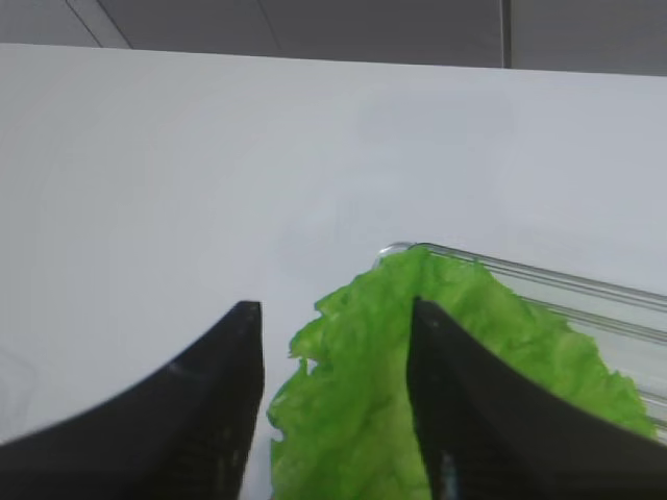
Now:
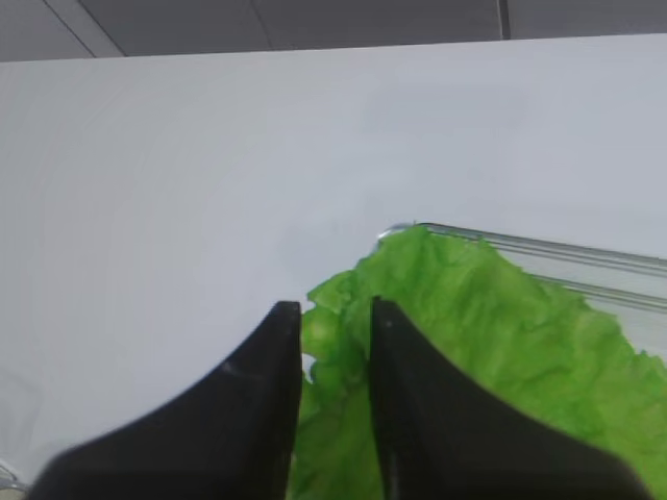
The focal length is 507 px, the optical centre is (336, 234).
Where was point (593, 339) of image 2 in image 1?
[572, 358]
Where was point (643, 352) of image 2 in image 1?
[617, 373]
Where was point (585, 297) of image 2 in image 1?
[567, 320]
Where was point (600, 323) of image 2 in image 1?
[579, 344]
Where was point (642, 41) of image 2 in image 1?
[633, 85]
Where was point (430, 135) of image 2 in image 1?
[432, 160]
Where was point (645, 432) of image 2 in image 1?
hidden
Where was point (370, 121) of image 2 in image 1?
[376, 142]
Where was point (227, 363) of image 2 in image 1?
on the gripper
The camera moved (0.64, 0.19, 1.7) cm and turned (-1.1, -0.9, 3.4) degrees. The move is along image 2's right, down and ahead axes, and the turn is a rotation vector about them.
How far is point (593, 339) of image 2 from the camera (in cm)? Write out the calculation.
Match in image 1: (572, 358)
Lens distortion: small
Corrected for the turn = (572, 358) rotated by (1.1, 0.9, -3.4) degrees = (587, 334)
Shift in x = 587 - 593 = -6 px, too small to triangulate
Depth ~ 16.9 cm
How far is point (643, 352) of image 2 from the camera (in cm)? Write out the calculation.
Match in image 1: (617, 373)
Lens distortion: small
Corrected for the turn = (617, 373) rotated by (1.1, 0.9, -3.4) degrees = (634, 347)
Shift in x = 634 - 643 = -9 px, too small to triangulate
Depth ~ 16.9 cm
